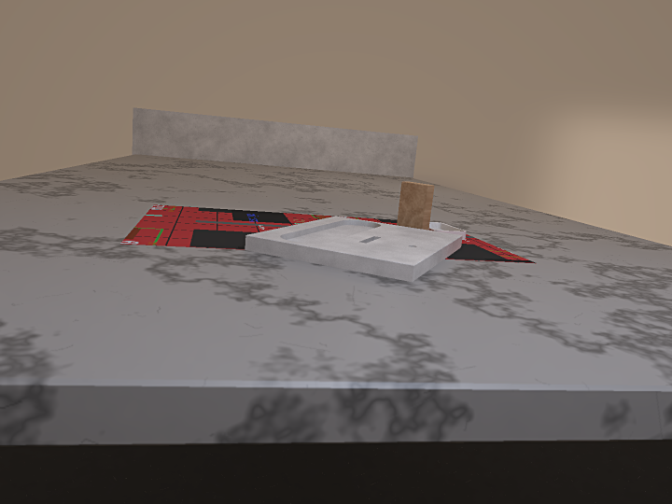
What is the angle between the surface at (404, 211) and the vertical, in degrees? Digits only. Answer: 0
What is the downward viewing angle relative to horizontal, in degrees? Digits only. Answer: 11
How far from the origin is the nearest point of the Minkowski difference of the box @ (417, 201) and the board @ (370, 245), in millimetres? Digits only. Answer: 4
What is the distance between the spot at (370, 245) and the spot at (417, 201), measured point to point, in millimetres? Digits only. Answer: 159
